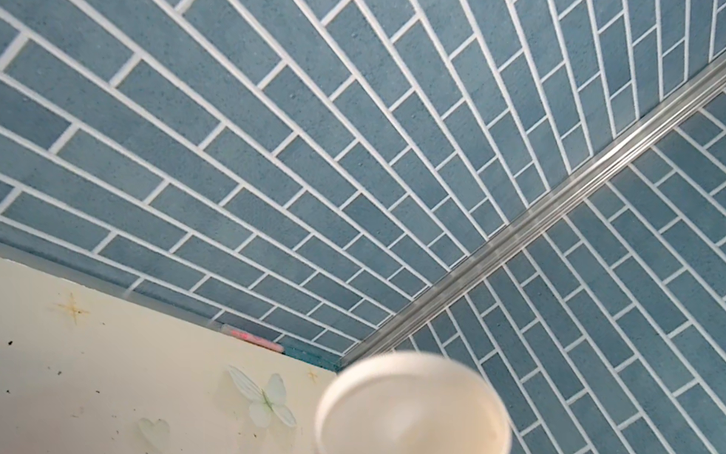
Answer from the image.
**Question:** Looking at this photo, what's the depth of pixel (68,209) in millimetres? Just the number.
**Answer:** 511

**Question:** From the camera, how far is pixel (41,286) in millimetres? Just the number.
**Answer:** 485

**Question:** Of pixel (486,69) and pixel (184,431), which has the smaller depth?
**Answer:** pixel (184,431)

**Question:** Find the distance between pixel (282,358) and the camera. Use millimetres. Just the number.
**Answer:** 735

